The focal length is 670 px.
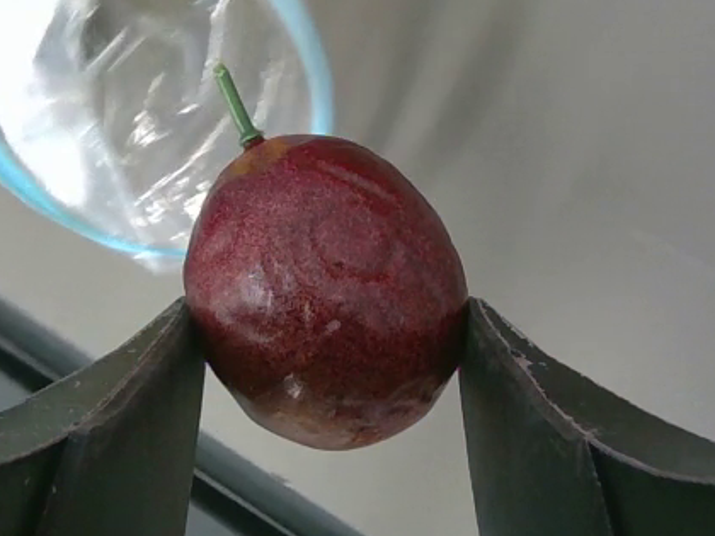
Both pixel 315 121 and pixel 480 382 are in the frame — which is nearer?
pixel 480 382

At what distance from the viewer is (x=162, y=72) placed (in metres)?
0.27

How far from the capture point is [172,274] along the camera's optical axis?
1.014 ft

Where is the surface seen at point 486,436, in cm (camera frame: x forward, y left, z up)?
(11.8, -2.2, -2.9)

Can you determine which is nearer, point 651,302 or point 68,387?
point 68,387

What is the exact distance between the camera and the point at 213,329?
0.421 feet

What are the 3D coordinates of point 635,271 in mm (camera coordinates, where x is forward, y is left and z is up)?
(246, -102, -1)

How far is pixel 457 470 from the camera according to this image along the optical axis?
11.50 inches

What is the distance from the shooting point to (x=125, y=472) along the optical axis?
0.09 meters

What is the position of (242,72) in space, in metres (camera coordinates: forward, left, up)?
(0.268, 0.047, 0.080)

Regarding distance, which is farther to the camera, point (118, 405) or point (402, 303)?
point (402, 303)

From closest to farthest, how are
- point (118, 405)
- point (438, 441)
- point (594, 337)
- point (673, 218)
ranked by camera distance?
point (118, 405), point (673, 218), point (594, 337), point (438, 441)

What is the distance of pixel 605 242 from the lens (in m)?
0.25

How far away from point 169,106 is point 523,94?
14.5 cm

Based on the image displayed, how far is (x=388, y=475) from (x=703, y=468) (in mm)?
253

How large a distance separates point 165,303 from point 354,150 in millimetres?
204

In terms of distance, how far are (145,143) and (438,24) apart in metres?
0.13

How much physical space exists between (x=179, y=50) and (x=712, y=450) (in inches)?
9.93

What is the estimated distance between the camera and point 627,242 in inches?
9.58

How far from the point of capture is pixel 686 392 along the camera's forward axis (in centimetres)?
25.3

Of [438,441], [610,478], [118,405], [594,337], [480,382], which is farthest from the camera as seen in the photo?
[438,441]

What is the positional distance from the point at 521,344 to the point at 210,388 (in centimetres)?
23.2

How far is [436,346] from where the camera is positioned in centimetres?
12.9
